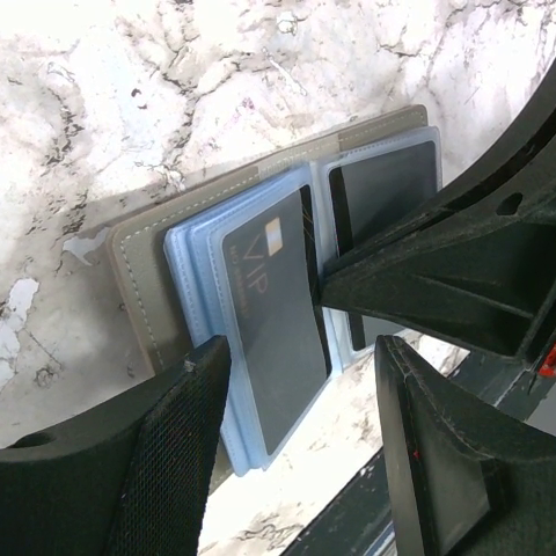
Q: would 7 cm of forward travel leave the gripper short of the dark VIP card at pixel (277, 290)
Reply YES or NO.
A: NO
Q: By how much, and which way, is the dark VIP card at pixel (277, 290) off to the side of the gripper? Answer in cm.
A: left by 1.0
